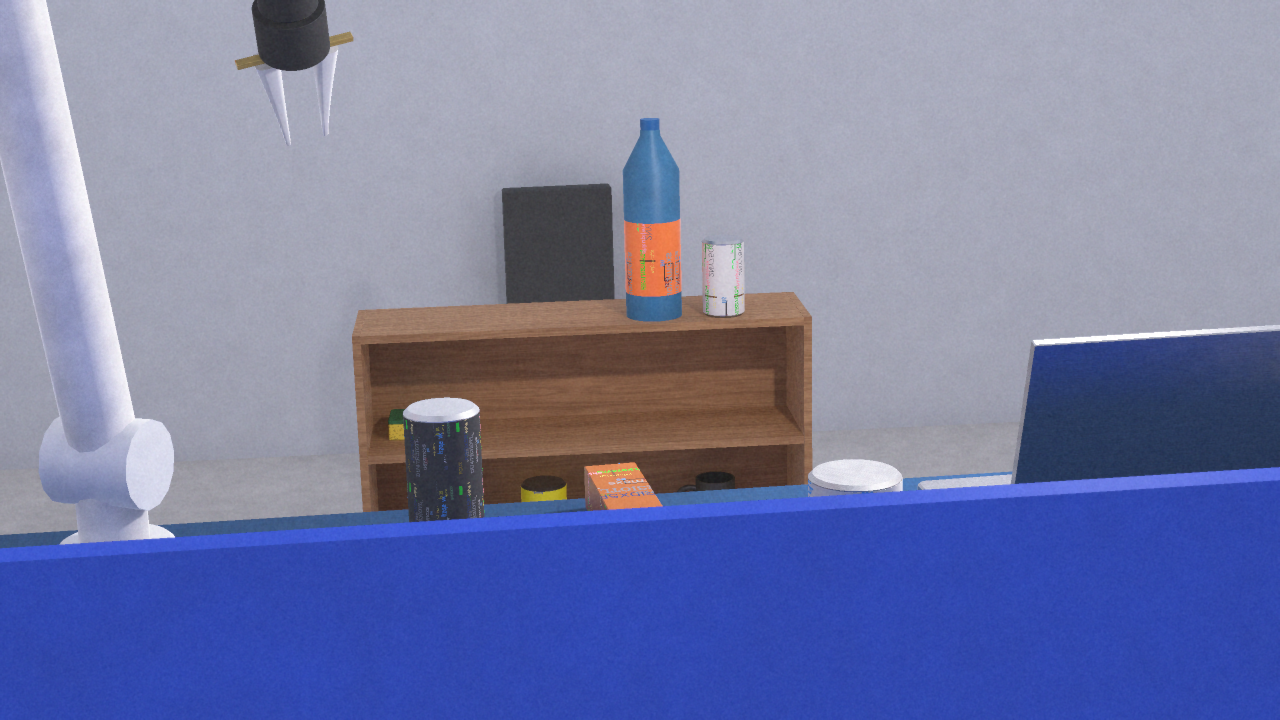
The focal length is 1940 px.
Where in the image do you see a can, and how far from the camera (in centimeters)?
(443,460), 166.1 centimeters

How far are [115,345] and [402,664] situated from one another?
706 mm

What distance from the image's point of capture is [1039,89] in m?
4.984

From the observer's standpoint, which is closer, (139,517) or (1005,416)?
(139,517)

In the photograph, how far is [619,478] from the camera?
1.741m

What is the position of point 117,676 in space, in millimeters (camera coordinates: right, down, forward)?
(-250, 151, 929)

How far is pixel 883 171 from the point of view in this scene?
5.004 metres

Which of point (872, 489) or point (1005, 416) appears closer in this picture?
point (872, 489)

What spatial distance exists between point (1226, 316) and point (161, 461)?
4073mm

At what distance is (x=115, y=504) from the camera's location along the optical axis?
5.210ft

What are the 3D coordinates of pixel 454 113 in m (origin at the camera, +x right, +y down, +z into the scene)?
(-0.465, -0.619, 4.876)

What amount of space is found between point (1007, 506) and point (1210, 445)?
63.5 cm

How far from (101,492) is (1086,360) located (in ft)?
2.594

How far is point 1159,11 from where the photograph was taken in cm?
496.0

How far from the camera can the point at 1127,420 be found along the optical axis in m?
1.513

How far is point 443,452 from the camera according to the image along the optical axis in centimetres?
165.9

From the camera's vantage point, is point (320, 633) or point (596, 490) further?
point (596, 490)

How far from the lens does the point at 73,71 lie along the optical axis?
4.773 metres
